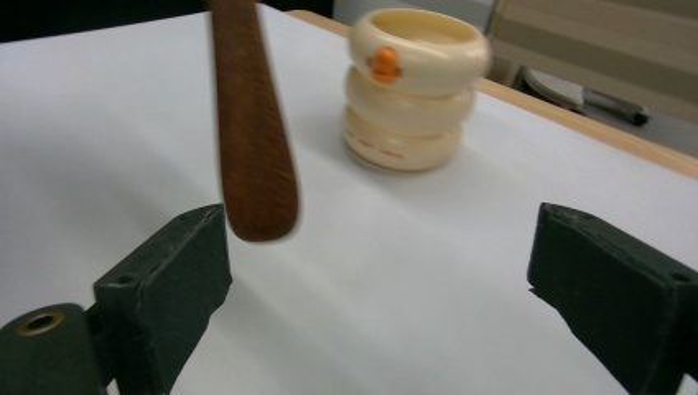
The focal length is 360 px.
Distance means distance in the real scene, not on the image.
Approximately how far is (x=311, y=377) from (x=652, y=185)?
1.082 feet

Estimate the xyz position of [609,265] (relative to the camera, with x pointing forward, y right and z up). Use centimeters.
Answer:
(7.3, 5.4, -1.4)

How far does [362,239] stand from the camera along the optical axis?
234 millimetres

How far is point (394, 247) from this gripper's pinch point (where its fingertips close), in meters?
0.123

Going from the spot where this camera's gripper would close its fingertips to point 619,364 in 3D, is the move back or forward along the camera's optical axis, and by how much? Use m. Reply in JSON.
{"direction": "back", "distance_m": 0.041}

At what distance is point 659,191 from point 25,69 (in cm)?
60.1

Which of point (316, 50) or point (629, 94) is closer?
point (316, 50)

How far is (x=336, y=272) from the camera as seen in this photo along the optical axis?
0.213m

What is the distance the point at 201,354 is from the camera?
171 millimetres

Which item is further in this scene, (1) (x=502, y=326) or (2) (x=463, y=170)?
(2) (x=463, y=170)

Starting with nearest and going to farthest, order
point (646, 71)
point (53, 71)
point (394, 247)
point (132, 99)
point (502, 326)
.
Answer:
point (502, 326) → point (394, 247) → point (132, 99) → point (53, 71) → point (646, 71)

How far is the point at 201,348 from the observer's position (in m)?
0.173

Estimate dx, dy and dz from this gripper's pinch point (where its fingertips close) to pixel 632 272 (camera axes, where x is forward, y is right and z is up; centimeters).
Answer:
(-4.4, 4.6, -0.8)

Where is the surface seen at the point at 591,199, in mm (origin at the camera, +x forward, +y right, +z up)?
(286, 196, -3)

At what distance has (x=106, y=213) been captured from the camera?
0.752 ft

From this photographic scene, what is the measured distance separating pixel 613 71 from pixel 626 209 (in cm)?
118.3

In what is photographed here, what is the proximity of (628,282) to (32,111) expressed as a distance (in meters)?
0.412

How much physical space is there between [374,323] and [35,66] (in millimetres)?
424

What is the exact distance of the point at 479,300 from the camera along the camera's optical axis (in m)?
0.208

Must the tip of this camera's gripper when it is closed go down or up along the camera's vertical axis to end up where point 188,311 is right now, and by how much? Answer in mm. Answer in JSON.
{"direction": "down", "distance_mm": 17}

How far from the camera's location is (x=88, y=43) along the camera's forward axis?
0.416 meters

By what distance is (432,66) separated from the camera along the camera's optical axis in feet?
0.749

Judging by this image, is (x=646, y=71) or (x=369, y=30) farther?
(x=646, y=71)

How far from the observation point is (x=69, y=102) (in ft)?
1.049

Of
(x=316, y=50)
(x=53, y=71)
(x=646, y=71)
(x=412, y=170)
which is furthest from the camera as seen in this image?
(x=646, y=71)

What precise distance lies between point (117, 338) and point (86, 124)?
0.311 metres

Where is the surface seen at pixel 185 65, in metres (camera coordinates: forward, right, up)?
(0.398, -0.182, 0.148)
